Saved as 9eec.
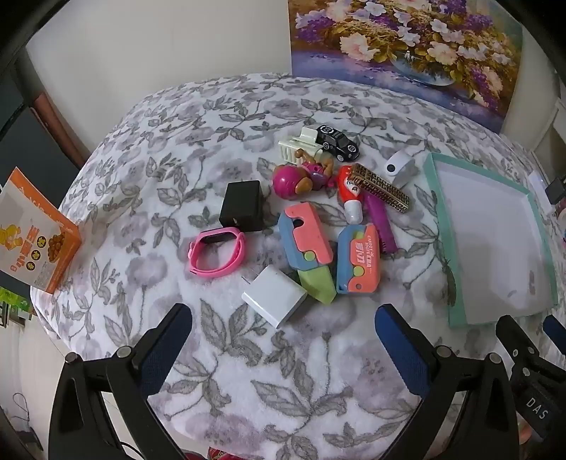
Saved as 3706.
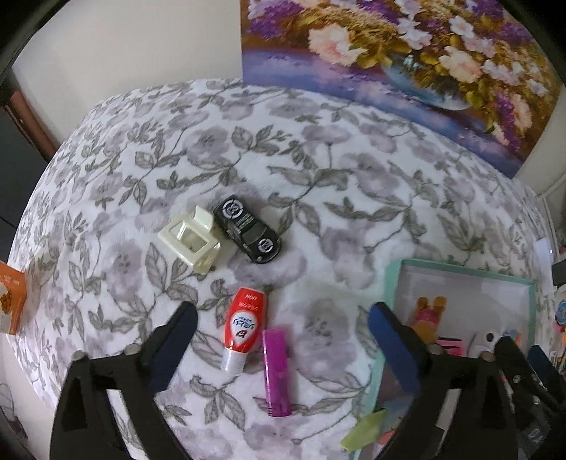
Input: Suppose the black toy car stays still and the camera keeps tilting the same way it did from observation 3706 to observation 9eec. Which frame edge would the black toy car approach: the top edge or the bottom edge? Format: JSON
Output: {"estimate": "the top edge"}
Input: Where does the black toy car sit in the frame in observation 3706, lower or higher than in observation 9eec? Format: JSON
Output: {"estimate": "lower"}
